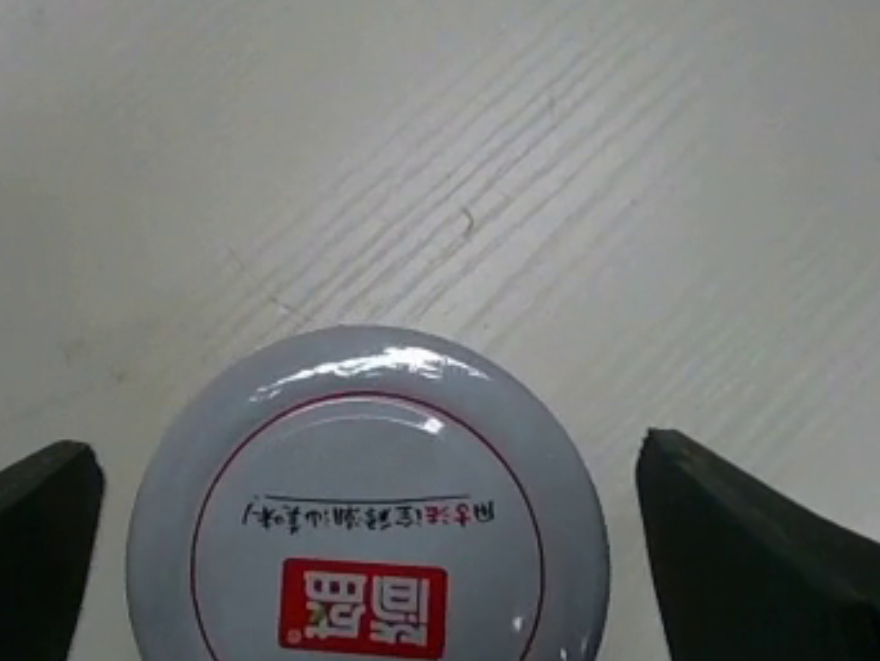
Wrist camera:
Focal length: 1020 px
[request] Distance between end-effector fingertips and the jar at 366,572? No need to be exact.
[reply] About 28 millimeters
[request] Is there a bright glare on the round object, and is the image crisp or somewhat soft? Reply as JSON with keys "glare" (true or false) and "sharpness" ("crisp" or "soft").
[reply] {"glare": true, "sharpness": "soft"}
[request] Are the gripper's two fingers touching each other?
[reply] No, they're apart.
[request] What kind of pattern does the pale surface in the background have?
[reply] Diagonal wood-grain lines
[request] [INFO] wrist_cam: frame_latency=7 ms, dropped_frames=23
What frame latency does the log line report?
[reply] 7 ms
